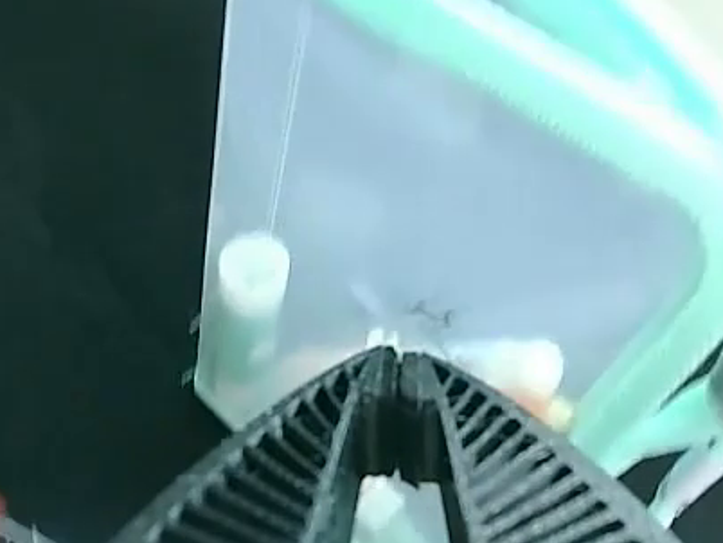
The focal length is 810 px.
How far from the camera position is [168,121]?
1.267 ft

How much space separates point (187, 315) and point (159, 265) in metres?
0.03

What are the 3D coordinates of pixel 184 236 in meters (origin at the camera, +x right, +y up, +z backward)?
(-0.073, 0.015, -0.351)

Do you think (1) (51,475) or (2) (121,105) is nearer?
(1) (51,475)

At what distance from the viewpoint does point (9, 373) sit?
0.30 metres

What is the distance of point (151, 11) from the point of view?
1.389 feet

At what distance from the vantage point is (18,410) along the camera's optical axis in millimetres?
299

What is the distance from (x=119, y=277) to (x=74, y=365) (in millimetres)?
40

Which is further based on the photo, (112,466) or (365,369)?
(112,466)

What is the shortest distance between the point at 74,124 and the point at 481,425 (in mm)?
309

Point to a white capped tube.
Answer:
(250, 281)

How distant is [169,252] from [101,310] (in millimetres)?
36

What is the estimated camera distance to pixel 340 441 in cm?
11.2

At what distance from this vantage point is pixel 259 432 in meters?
0.11

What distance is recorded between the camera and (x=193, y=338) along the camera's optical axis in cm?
32.4

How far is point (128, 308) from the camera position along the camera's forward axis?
1.073 feet

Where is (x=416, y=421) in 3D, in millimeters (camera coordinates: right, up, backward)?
(8, -23, -123)

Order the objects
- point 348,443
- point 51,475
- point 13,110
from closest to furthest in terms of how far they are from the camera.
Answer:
point 348,443
point 51,475
point 13,110
